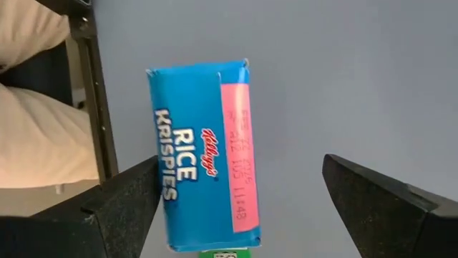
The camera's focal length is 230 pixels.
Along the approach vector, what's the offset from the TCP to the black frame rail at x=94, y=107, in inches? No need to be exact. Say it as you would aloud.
four inches

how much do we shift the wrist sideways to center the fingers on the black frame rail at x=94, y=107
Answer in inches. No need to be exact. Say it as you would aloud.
left by five inches

